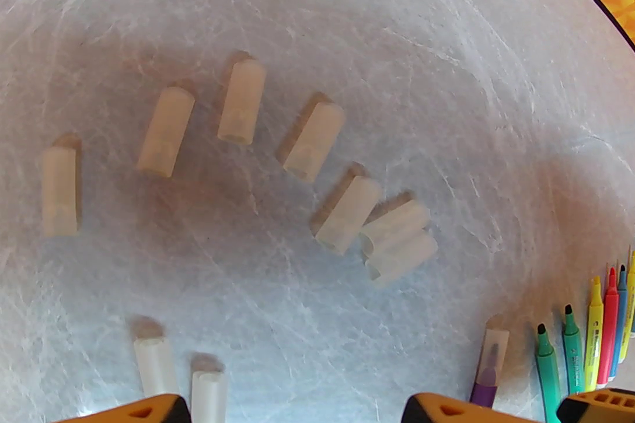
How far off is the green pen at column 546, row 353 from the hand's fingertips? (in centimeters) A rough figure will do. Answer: 24cm
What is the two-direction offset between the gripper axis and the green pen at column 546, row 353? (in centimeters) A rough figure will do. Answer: 20cm right / 11cm down
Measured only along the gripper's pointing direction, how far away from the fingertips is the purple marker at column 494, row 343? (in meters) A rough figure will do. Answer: 0.09m
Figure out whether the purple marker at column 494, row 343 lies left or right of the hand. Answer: Right
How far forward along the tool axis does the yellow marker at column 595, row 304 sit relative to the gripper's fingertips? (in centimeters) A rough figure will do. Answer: 11cm
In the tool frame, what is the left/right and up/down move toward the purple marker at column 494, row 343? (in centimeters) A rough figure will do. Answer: 14cm right / 9cm down
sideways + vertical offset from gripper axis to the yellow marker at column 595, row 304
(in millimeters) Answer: 279mm right / 100mm down
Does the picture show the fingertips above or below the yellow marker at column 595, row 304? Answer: Below
